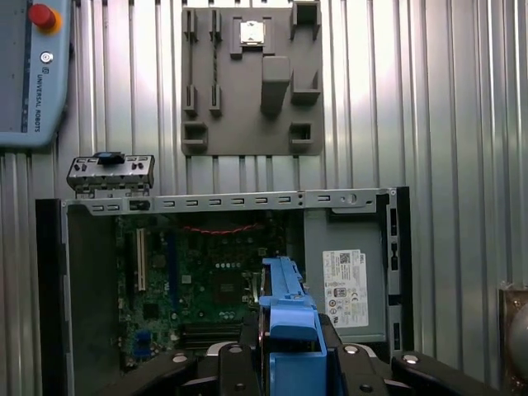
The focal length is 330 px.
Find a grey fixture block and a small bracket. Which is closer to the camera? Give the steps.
Grey fixture block: pixel (252, 79), depth: about 47.6 cm
Small bracket: pixel (110, 172), depth: about 35.0 cm
Compare the depths: 35.0 < 47.6
Closer to the camera: small bracket
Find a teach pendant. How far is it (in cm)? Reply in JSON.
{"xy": [37, 73], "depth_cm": 44.8}
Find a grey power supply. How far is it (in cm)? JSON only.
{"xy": [342, 264], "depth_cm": 32.7}
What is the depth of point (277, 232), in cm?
46.5
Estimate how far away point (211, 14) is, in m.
0.465
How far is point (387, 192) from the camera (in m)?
0.317
